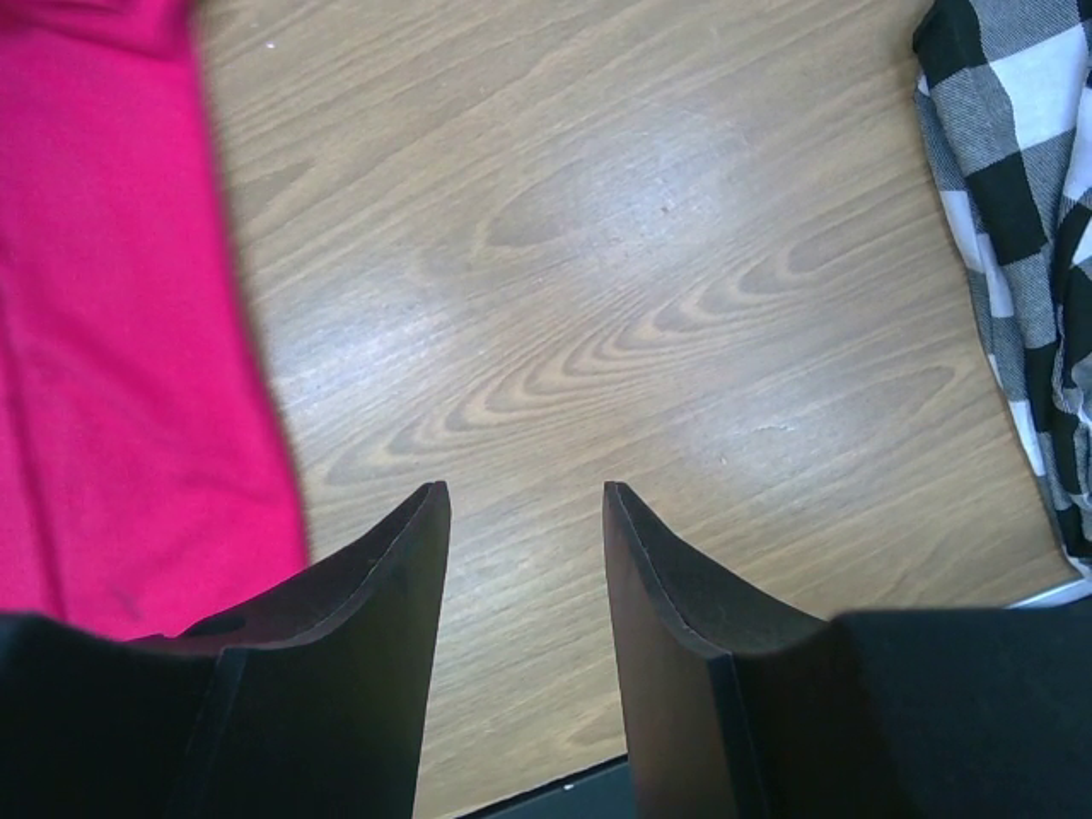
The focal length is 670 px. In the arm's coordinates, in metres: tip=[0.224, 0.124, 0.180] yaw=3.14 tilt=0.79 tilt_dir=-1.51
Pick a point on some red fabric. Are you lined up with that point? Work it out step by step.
Red fabric: pixel (149, 502)
Spot straight below the gripper: (561, 426)
Gap right in the picture ≈ -0.201 m
Gap up in the picture ≈ -0.034 m
Picture right, in the arm's axes = (cos(yaw), sin(yaw)) = (cos(3.14), sin(3.14)) = (-1.000, 0.002)
Picture up, in the arm's axes = (-sin(yaw), cos(yaw)) = (-0.002, -1.000)
Move = gap right × picture right + gap up × picture up = -0.201 × (-1.000, 0.002) + (-0.034) × (-0.002, -1.000) = (0.201, 0.034) m
Target = tip + move = (0.224, 0.124) + (0.201, 0.034) = (0.425, 0.158) m
Length of the move = √(0.201² + 0.034²) = 0.204 m
Lined up (within 0.02 m)? 0.204 ≥ 0.02, so no
